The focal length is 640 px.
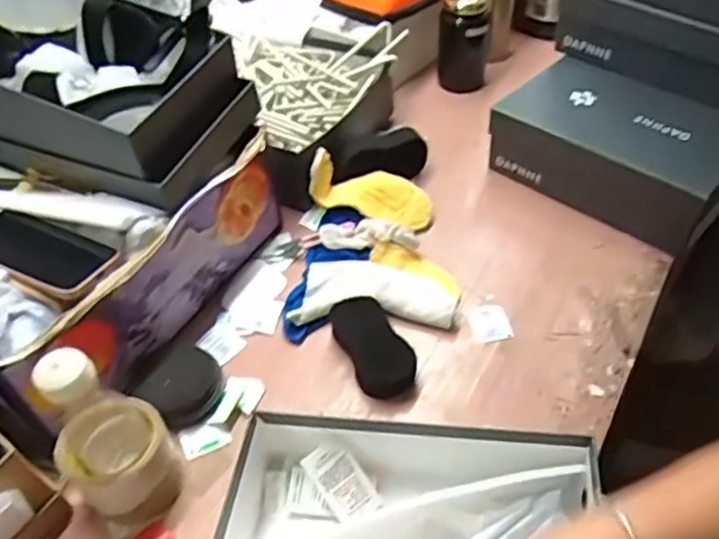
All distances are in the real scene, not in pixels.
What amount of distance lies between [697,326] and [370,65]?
0.64 m

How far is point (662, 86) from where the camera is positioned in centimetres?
86.7

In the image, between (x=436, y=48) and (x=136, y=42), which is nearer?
(x=136, y=42)

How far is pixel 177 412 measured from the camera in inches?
25.60

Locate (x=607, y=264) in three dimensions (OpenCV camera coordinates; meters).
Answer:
(0.301, -0.004, 0.762)

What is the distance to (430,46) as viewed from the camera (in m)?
1.04

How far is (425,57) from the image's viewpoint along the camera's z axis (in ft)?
3.44

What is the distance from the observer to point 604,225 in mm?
816

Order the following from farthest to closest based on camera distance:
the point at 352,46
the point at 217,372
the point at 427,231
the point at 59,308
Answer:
the point at 352,46 > the point at 427,231 > the point at 217,372 > the point at 59,308

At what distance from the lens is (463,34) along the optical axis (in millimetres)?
1004

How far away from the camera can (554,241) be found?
0.81 m

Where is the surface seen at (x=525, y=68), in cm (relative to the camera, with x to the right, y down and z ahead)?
(25.8, -30.4, 100.4)

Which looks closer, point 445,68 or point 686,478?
point 686,478

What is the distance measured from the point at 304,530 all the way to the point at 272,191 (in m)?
0.43

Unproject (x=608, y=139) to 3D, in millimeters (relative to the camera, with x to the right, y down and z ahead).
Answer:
(306, -155, 785)

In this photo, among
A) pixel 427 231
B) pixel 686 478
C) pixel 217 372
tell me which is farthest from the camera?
pixel 427 231

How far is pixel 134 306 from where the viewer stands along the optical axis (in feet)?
2.11

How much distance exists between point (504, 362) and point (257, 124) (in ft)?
1.27

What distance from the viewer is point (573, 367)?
26.41 inches

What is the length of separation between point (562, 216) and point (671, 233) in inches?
5.96

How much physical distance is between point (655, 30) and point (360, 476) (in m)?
0.68

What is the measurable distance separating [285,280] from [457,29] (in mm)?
492

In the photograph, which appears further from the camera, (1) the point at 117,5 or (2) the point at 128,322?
(1) the point at 117,5
